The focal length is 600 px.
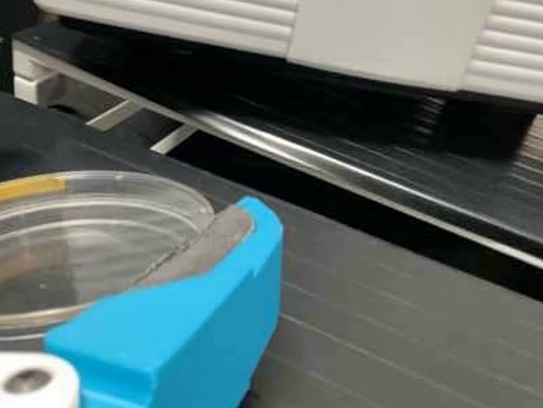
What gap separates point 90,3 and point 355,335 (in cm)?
18.8

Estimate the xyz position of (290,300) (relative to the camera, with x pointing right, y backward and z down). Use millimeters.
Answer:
(7, -218, 34)

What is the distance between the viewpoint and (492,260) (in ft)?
0.914

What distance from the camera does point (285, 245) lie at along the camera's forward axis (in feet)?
0.791

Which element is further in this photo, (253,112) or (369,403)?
(253,112)

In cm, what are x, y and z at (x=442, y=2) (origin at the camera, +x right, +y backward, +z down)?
(7.6, -26.3, -8.9)

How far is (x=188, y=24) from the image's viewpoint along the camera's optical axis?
0.904ft

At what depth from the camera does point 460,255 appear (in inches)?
10.93

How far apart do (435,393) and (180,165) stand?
141mm

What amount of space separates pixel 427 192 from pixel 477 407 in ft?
0.382

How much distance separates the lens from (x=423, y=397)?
0.643 ft

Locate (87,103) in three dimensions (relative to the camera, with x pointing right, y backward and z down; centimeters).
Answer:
(-10.6, -34.3, -5.9)

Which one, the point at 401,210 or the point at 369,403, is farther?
the point at 401,210

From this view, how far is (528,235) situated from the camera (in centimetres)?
27.7

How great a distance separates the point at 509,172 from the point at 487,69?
6.5cm

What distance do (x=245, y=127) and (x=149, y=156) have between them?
0.059m

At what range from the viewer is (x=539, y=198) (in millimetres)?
306

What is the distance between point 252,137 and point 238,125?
0.035 ft

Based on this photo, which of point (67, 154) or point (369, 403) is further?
point (67, 154)

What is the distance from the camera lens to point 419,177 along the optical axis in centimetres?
30.1

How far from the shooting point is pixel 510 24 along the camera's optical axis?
0.268 m
